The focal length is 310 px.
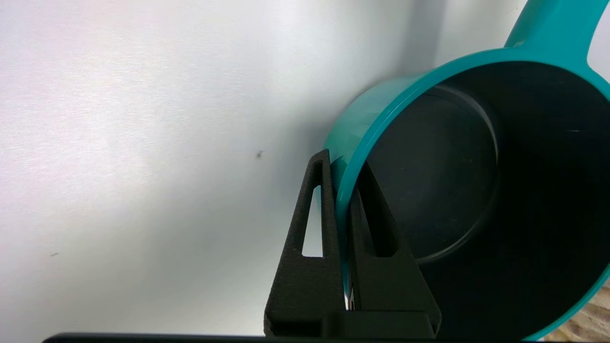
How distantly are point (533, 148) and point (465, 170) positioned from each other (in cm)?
2.4

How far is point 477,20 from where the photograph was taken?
0.563 feet

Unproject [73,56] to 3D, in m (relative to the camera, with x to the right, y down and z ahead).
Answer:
(-0.109, -0.054, 0.143)

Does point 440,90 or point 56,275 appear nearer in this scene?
point 440,90

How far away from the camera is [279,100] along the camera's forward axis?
16.2cm

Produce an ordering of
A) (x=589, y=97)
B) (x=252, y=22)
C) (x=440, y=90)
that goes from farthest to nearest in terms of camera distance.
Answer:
(x=252, y=22)
(x=440, y=90)
(x=589, y=97)

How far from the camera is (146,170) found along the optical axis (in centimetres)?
15.9

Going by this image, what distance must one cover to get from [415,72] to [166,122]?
135mm

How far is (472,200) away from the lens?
12.8cm

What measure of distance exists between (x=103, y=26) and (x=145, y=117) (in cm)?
4.4

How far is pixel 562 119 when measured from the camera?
0.314ft

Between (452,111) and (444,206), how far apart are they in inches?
1.53

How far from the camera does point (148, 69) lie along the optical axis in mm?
149

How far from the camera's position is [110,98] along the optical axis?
149mm

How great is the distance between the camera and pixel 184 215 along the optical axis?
16.7cm

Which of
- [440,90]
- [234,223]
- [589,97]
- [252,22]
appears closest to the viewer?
[589,97]

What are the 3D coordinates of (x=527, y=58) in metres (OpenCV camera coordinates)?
(0.053, -0.028, 0.073)

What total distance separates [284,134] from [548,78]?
11.4 cm

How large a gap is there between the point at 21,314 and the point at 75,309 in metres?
0.025

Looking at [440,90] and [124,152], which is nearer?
[440,90]

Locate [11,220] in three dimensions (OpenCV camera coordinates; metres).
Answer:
(-0.148, 0.023, 0.153)

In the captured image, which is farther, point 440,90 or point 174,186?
point 174,186

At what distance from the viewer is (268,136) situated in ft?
0.541
